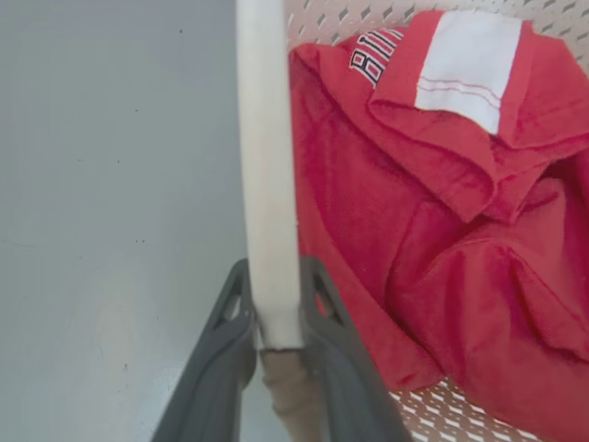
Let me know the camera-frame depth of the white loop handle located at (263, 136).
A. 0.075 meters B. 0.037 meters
A
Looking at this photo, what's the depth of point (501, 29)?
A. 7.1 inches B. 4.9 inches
A
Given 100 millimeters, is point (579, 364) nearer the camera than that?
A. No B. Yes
A
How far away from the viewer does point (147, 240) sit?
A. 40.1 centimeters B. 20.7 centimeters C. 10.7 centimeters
B
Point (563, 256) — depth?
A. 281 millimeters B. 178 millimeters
B
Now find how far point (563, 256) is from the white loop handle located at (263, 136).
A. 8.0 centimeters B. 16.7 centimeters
B
